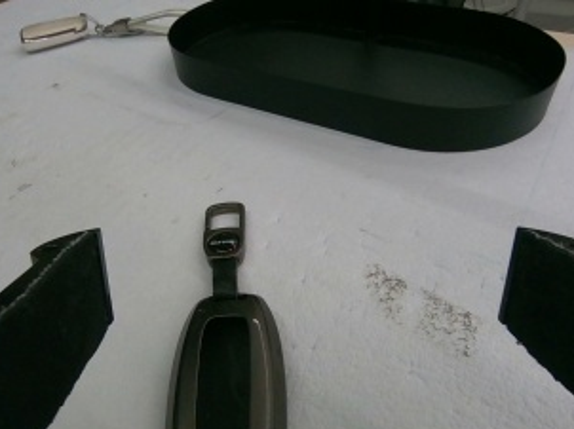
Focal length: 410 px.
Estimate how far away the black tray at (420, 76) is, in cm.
30.7
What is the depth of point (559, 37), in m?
0.35
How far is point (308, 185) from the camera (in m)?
0.23
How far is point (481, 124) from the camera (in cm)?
23.0
